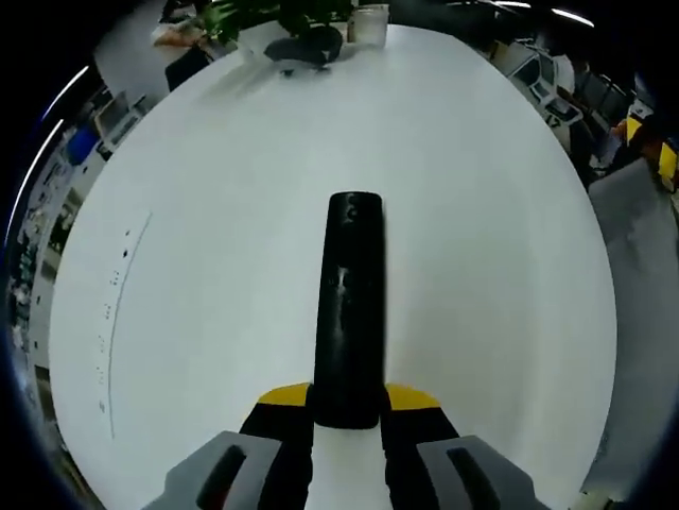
Prompt: Estimate the true distance between the spot at pixel x=295, y=276 and the spot at pixel x=532, y=344.
1: 188mm 2: 100mm
Response: 1

Prompt: How far into the scene is the spot at pixel x=174, y=179, counting from the camera?
1: 889mm 2: 201mm 3: 423mm 4: 1868mm
Response: 2

Prompt: Tell me how far into the scene the spot at pixel x=282, y=371 sits, measured from the camera.
1: 91mm 2: 63mm 3: 130mm 4: 187mm
Response: 3

Prompt: Checking: how far is the spot at pixel x=174, y=179 from the spot at pixel x=261, y=180?
1: 92mm 2: 145mm
Response: 2

Prompt: If I drew a straight line from the spot at pixel x=476, y=404 to the spot at pixel x=500, y=250, how long would it be?
1: 119mm 2: 242mm 3: 58mm 4: 29mm
Response: 1

Prompt: distance camera the spot at pixel x=500, y=250
1: 152mm 2: 77mm
Response: 1

Prompt: Tell me how much more distant the spot at pixel x=261, y=180 is than the spot at pixel x=295, y=276.
1: 33mm 2: 61mm
Response: 1

Prompt: What's the range from the camera to the spot at pixel x=532, y=344?
1: 14mm 2: 60mm 3: 29mm 4: 126mm
Response: 4

